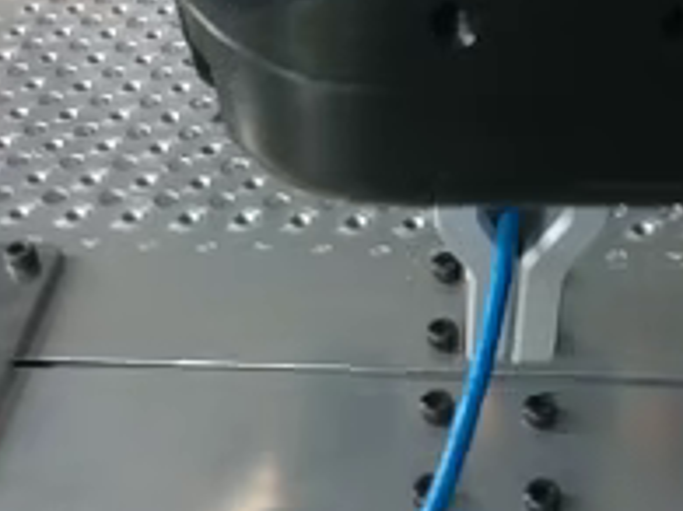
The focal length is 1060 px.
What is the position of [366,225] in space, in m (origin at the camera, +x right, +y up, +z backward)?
(0.009, 0.010, -0.373)

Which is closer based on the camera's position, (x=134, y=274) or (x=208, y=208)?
(x=134, y=274)

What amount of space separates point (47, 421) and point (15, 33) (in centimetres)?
22.9

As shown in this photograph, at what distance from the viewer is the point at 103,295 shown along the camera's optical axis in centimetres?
35.6

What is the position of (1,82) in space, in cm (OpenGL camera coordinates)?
(-13.8, 7.1, -45.3)

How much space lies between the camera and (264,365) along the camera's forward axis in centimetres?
32.8

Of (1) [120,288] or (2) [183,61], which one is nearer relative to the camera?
(1) [120,288]

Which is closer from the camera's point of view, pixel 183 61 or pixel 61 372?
pixel 61 372

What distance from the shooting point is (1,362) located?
331 millimetres

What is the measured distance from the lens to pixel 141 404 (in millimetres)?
320

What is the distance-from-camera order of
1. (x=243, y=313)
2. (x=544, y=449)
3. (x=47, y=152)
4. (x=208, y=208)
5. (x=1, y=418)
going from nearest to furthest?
(x=544, y=449), (x=1, y=418), (x=243, y=313), (x=208, y=208), (x=47, y=152)

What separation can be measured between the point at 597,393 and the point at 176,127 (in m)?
0.20

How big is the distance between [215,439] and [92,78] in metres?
0.20

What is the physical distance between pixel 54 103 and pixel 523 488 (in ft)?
0.86

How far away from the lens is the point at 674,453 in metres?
0.29

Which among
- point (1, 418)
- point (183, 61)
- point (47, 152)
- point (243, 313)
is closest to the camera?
point (1, 418)

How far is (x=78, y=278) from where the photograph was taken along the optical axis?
1.188ft

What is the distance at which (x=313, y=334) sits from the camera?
336 mm

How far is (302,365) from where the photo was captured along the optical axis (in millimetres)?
326

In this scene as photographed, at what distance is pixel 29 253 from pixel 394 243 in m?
0.12

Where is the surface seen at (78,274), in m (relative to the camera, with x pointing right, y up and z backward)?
(-0.087, -0.007, -0.364)

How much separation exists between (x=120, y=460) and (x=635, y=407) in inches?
5.85

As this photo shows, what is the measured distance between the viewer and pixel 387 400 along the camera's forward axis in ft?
1.03
